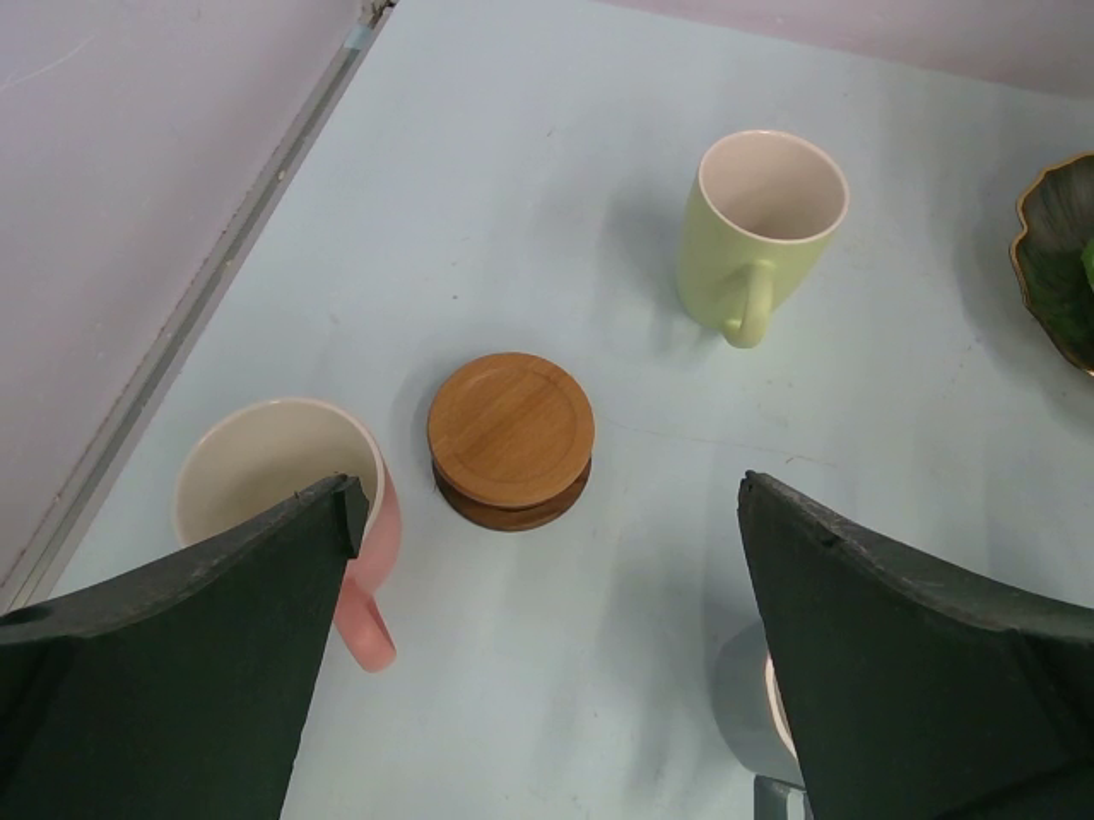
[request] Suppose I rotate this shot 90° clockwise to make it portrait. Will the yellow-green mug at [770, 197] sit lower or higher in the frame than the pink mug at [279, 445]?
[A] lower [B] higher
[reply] A
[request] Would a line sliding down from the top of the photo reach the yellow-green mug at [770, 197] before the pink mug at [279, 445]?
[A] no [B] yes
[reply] B
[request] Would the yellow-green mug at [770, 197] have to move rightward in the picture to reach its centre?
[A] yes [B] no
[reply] B
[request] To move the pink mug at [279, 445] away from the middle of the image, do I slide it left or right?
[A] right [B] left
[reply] B
